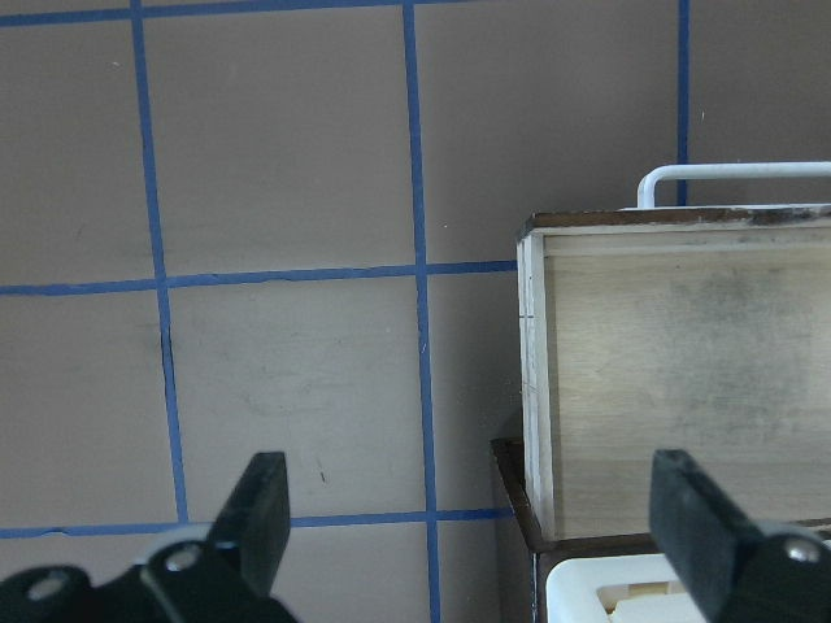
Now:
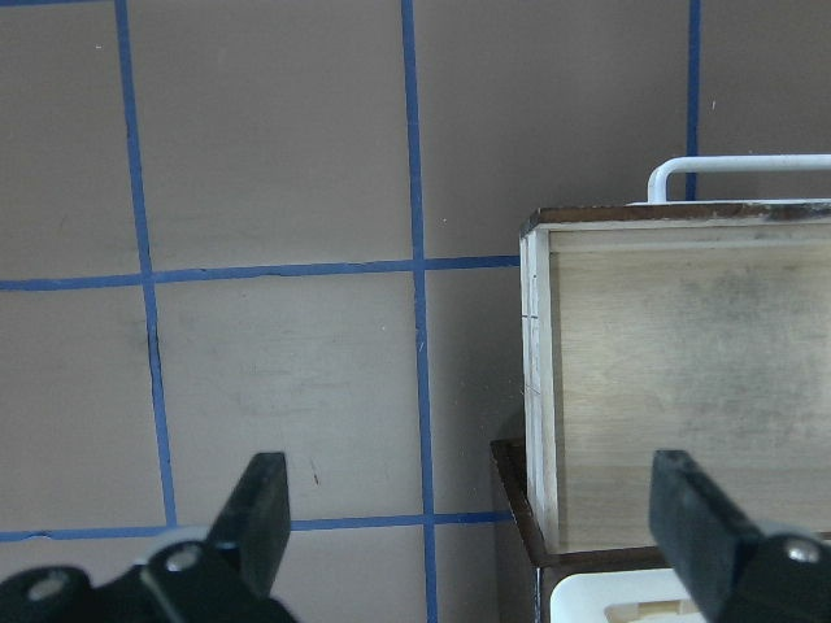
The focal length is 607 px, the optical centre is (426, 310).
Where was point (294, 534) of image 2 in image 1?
[298, 531]
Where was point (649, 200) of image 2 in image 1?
[639, 205]
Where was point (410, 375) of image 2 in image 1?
[413, 376]
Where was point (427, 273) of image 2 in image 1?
[429, 277]
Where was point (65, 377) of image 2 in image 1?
[82, 378]
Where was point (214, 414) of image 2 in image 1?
[225, 414]
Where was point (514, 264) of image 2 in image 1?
[512, 268]
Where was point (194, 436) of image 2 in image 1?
[205, 435]
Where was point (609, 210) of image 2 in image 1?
[600, 215]
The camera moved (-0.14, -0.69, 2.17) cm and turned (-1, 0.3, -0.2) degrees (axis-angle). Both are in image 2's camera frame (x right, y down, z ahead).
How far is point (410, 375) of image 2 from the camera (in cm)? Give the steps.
Match in image 1: (413, 376)
Lens distortion: small
Corrected for the turn = (413, 376) rotated by (1, -0.3, 0.2) degrees = (410, 365)
Shift in y = 365 − 375 = -10 px
Pixels from centre = 365 − 310 = 55 px
Depth = (focal length × move down − pixels from centre × move ahead) ÷ shift = (607 × (-0.69) − 55 × 2.17) ÷ (-10) = (-418.83 − 119.35) ÷ (-10) = -538.18 ÷ (-10) = 53.8 cm
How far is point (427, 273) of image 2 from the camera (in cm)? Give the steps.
Match in image 1: (429, 277)
Lens distortion: small
Corrected for the turn = (429, 277) rotated by (1, -0.3, 0.2) degrees = (426, 266)
Shift in y = 266 − 273 = -7 px, too small to triangulate
Depth by eye ≈ 53.4 cm
